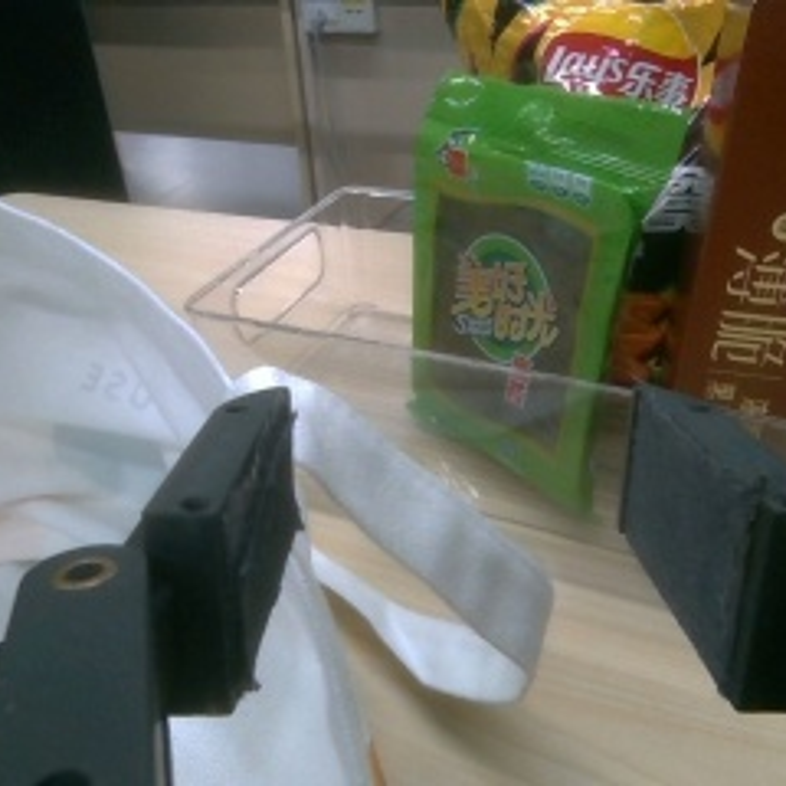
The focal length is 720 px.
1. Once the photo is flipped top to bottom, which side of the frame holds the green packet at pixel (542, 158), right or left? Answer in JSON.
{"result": "right"}
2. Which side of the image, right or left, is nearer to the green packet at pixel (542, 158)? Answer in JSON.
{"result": "right"}
